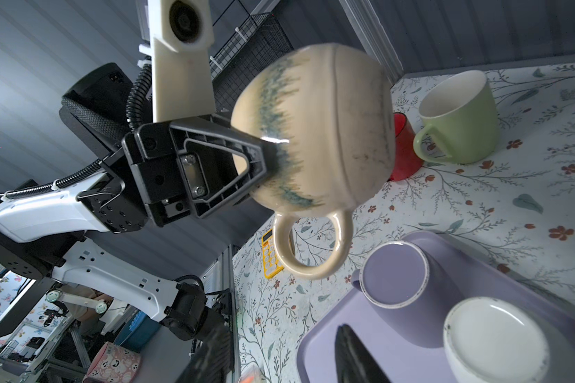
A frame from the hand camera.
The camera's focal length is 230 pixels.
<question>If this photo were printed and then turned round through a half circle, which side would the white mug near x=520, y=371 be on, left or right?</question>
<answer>Left</answer>
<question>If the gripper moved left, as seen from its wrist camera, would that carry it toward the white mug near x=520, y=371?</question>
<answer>No</answer>
